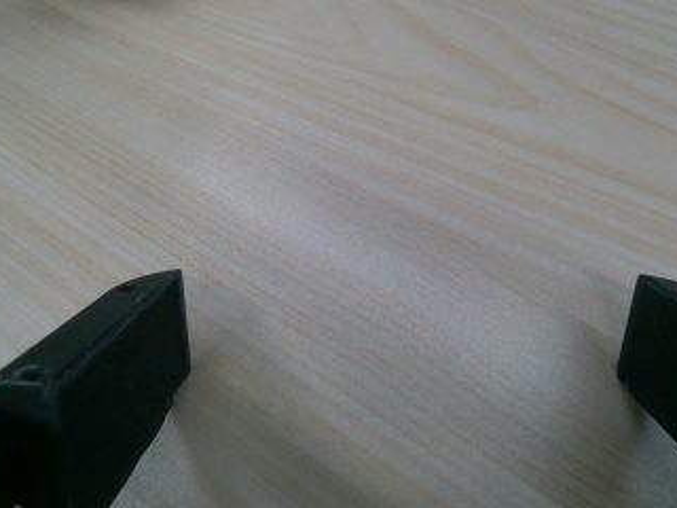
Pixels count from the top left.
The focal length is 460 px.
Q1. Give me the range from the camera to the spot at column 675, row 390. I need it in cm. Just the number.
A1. 7.1

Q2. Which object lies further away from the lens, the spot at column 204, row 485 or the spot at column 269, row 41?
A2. spot at column 269, row 41

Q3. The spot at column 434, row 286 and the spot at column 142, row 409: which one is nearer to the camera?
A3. spot at column 142, row 409

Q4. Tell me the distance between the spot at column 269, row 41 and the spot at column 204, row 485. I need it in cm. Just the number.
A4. 12.6

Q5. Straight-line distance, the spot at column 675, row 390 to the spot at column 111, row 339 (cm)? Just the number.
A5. 8.5

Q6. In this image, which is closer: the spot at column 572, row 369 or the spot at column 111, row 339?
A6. spot at column 111, row 339

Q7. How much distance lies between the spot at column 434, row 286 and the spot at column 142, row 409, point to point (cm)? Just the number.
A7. 6.5

